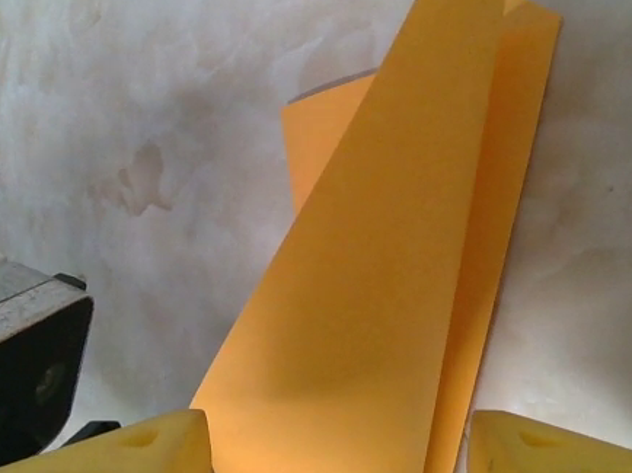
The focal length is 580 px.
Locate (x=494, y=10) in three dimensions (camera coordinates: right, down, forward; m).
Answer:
(0.028, -0.035, 0.086)

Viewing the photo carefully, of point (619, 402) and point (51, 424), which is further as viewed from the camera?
point (51, 424)

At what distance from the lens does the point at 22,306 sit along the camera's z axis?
124 mm

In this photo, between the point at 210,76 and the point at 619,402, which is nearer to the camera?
the point at 619,402

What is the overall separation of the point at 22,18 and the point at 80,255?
140 millimetres

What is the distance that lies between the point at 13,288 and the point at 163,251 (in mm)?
90

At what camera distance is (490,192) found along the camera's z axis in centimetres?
10.9

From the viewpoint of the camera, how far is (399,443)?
108mm

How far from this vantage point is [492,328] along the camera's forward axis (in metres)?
0.116

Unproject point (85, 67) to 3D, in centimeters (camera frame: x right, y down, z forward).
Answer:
(-10.3, -7.6, 25.7)

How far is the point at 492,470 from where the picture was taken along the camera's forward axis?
81 millimetres

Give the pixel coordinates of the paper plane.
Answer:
[380, 304]

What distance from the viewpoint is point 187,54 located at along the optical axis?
0.631ft

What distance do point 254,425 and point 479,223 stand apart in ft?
0.192

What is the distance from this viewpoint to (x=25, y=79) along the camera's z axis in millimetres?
319

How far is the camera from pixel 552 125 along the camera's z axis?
102mm

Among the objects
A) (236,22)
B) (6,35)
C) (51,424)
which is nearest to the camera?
(51,424)

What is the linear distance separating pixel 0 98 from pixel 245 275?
268 millimetres
